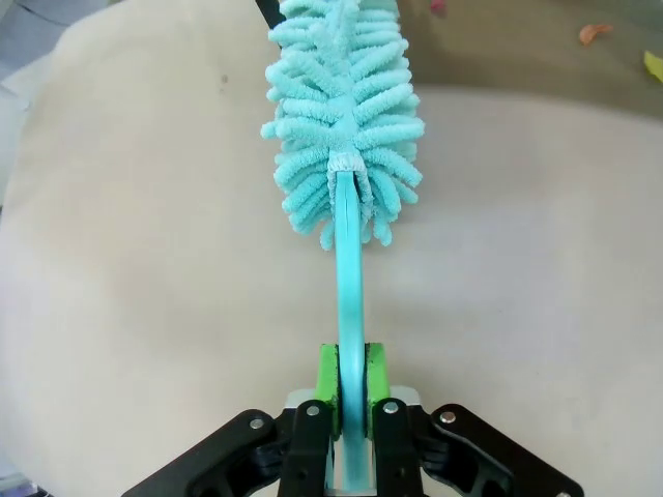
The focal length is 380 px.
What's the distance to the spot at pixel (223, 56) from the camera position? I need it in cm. 29.8
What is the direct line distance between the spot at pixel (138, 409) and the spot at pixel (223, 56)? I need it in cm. 31.3
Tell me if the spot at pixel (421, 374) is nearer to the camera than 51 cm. yep
